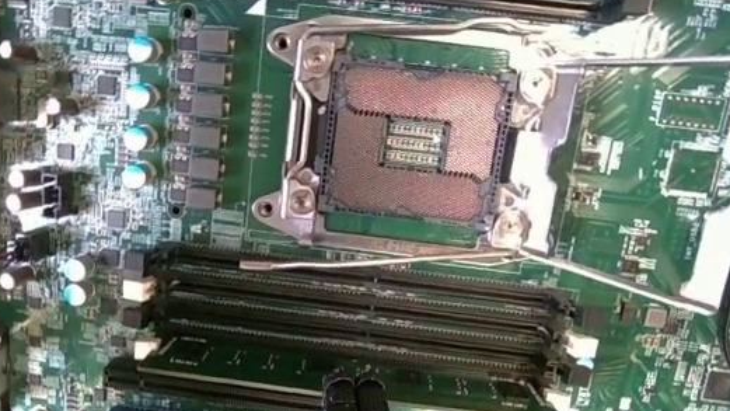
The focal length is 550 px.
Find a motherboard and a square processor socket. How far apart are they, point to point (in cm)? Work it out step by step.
Motherboard: at (266, 145), depth ~ 18.8 cm
Square processor socket: at (419, 138), depth ~ 18.2 cm
Offset across the image ~ 5.1 cm
Depth offset = 18.8 - 18.2 = 0.6 cm
Total distance = sqrt(offset across the image**2 + depth offset**2) = sqrt(5.1**2 + 0.6**2) = 5.1 cm
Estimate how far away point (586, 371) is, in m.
0.176
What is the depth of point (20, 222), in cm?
20.0
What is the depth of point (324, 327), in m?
0.196
